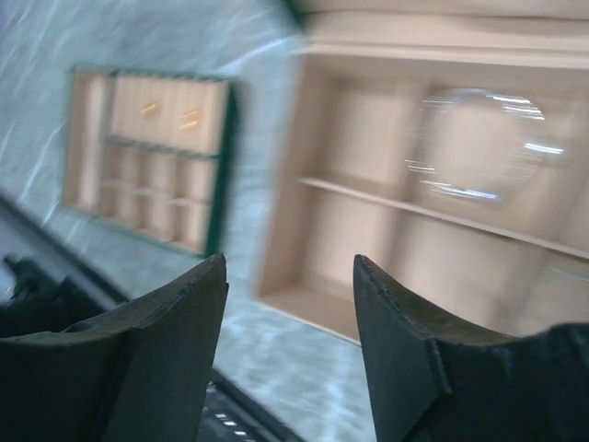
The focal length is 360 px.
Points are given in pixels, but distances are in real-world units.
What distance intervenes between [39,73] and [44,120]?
2.30 inches

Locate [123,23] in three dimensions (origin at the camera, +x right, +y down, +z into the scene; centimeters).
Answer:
(-18.5, -20.4, 37.3)

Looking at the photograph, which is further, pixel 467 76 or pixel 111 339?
pixel 467 76

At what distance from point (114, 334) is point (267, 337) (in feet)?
0.860

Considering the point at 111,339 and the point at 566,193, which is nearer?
the point at 111,339

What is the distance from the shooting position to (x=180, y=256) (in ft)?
1.171

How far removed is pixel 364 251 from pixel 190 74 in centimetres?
23.0

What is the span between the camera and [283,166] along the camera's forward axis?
0.241 m

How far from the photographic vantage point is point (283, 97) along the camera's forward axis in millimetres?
295

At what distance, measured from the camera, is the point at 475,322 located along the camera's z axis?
239 mm

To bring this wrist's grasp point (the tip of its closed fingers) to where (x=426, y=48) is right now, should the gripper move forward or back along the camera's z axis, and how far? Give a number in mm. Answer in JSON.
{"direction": "forward", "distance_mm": 39}

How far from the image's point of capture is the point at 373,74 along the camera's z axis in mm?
240

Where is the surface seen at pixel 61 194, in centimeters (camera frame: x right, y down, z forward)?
(-27.8, -2.8, 41.5)

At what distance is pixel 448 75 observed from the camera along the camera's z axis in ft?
0.692

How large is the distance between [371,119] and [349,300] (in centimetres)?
13.6

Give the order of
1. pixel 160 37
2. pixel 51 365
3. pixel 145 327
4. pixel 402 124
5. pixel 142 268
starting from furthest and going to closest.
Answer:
pixel 142 268 > pixel 160 37 > pixel 402 124 > pixel 145 327 > pixel 51 365

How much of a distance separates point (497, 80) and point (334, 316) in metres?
0.177

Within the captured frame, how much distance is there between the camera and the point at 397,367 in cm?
7.9

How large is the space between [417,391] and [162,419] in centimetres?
5.8

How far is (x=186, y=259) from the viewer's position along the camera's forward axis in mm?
354

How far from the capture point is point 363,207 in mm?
266

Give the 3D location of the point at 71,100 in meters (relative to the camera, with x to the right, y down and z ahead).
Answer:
(-0.268, -0.137, 0.417)

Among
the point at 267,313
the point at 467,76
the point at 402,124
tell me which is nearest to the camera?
the point at 467,76

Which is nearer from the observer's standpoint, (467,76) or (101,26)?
(467,76)

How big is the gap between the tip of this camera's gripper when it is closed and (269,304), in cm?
11.8

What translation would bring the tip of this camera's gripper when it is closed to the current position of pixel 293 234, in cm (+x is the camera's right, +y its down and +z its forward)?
(-0.1, -0.7, 12.3)

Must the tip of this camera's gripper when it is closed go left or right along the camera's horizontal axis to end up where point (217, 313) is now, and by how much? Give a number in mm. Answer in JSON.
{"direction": "left", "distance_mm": 25}
